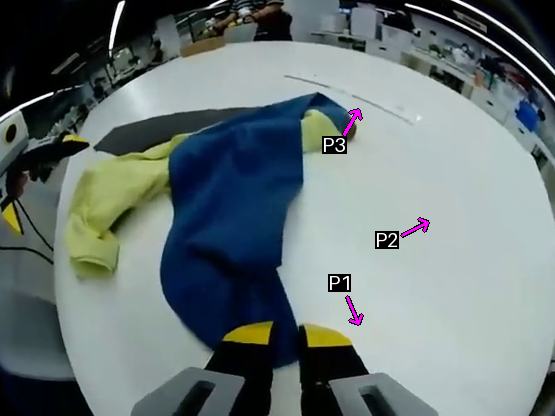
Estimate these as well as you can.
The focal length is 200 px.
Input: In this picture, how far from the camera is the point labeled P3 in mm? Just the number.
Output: 272
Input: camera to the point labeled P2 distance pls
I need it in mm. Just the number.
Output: 150
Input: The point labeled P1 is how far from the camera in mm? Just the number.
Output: 109
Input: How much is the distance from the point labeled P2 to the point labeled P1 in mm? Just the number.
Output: 113
